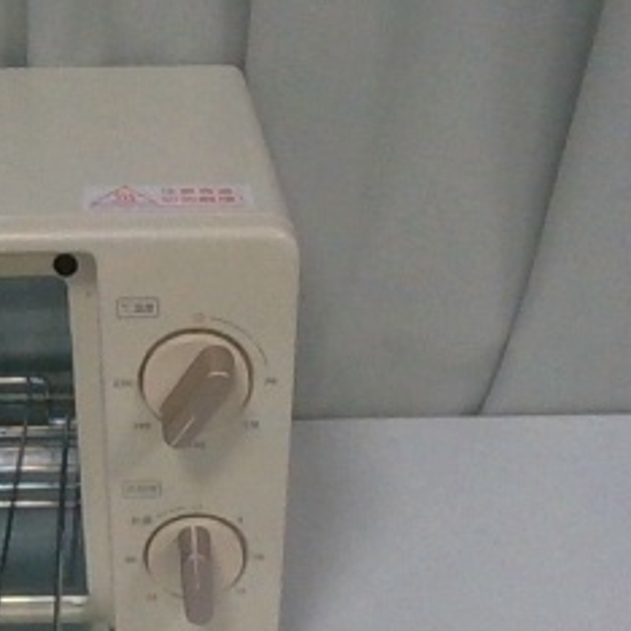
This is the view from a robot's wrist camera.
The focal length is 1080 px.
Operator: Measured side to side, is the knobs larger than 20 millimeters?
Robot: Yes.
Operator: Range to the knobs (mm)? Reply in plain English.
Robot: The depth is 336 millimeters.
